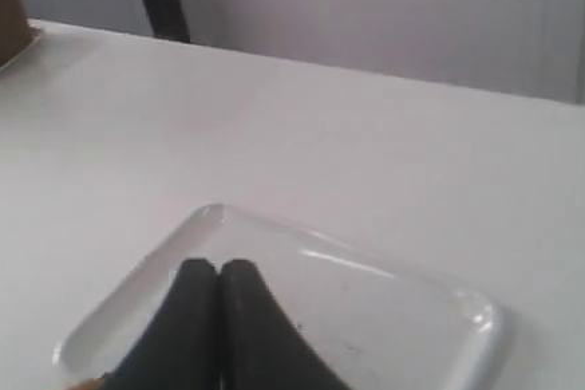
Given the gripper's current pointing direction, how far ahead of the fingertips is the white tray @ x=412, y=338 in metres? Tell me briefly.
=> About 0.250 m along the axis.
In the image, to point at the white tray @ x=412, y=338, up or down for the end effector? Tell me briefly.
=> It has to go down to point at the white tray @ x=412, y=338.
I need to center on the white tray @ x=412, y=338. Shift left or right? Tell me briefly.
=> Right, I think.
